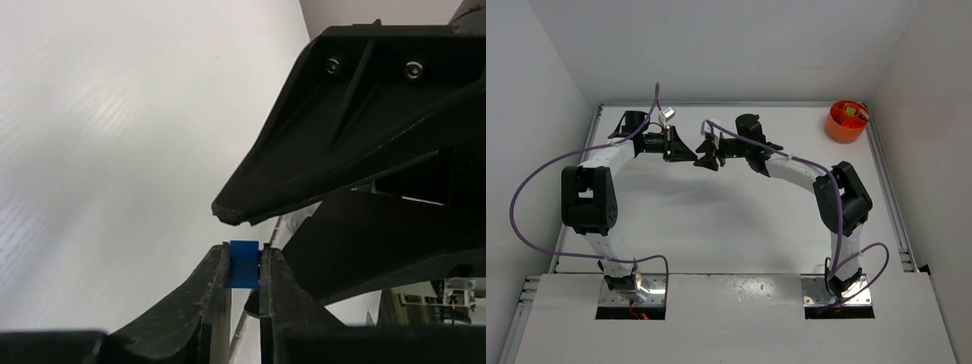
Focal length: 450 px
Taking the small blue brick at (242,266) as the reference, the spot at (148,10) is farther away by 26 centimeters.
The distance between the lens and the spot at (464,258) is 16 centimeters.
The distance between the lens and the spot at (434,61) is 14 centimeters.
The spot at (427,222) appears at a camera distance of 17 centimeters.
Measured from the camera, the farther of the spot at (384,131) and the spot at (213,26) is the spot at (213,26).
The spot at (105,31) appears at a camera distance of 35 centimeters.
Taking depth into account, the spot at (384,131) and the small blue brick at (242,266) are 6 centimeters apart.
